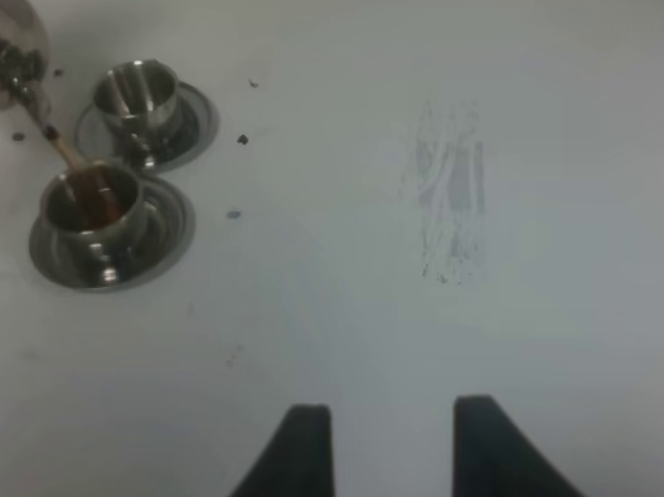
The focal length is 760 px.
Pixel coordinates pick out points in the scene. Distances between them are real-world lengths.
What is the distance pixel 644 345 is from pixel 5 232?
1.276ft

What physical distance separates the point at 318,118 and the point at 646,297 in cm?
25.1

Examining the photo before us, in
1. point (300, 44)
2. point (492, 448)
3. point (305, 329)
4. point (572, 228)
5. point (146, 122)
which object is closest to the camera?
point (492, 448)

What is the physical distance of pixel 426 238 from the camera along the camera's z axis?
46.5cm

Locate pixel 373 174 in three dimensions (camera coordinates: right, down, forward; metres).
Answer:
(0.028, -0.049, 0.503)

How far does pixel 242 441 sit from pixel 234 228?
14.5 centimetres

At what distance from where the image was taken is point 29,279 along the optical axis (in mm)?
465

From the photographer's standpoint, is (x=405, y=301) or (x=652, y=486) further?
(x=405, y=301)

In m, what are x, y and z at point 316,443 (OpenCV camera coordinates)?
(-0.002, 0.026, 0.102)

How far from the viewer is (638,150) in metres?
0.500

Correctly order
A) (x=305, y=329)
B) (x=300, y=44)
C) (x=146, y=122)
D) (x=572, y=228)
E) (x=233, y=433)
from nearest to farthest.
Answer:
(x=233, y=433)
(x=305, y=329)
(x=572, y=228)
(x=146, y=122)
(x=300, y=44)

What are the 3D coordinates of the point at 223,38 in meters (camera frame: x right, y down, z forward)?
(-0.086, -0.168, 0.610)

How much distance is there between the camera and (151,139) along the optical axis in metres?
0.510

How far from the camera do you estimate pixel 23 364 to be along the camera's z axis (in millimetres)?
427

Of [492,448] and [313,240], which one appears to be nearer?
[492,448]

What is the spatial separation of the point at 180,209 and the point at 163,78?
0.323 ft

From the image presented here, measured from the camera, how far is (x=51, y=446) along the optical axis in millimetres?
394

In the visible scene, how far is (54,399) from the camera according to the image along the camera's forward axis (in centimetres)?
41.2

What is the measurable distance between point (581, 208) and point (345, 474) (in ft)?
0.738

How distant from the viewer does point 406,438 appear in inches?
15.07

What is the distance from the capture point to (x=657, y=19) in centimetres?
59.0

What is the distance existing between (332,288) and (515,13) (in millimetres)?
305

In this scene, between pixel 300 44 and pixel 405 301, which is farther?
pixel 300 44
